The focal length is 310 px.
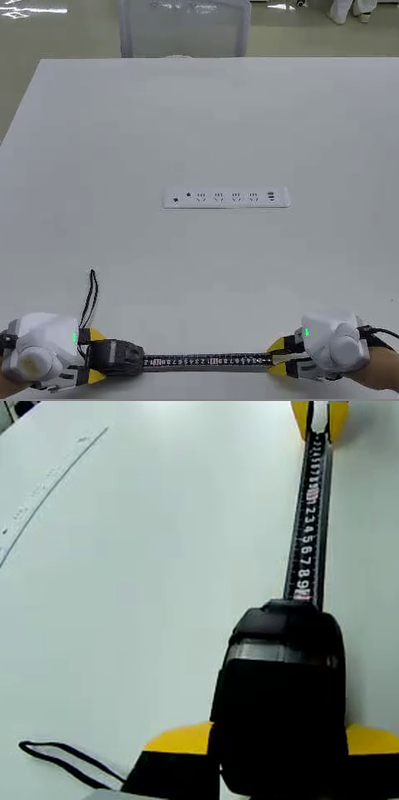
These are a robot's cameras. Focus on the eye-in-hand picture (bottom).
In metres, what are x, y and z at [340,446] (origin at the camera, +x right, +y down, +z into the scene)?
(0.144, -0.170, 0.276)

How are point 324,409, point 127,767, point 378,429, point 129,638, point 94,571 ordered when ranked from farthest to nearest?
point 324,409 > point 378,429 > point 94,571 > point 129,638 > point 127,767

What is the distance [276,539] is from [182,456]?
17.2 centimetres

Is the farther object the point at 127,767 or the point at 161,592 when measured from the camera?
the point at 161,592

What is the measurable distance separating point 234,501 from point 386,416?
0.27 metres

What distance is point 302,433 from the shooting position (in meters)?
0.27

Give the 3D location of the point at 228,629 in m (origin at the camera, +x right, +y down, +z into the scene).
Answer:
(0.019, 0.019, 0.196)

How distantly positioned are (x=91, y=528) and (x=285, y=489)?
193 millimetres

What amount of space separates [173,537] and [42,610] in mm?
137

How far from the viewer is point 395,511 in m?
0.21

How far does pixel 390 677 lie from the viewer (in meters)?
0.15

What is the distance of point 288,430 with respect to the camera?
31.1 centimetres

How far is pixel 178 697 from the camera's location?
0.18 metres

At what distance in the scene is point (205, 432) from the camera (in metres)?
0.35

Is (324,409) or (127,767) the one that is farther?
(324,409)

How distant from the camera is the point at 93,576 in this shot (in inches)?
10.00

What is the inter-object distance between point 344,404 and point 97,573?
0.29 metres

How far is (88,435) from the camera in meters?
0.45

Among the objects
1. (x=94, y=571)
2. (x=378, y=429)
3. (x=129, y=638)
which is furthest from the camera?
(x=378, y=429)

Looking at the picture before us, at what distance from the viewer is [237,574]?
21.7cm

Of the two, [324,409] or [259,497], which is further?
[324,409]

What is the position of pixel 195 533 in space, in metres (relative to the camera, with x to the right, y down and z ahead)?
(-0.004, -0.055, 0.249)

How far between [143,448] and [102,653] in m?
0.27
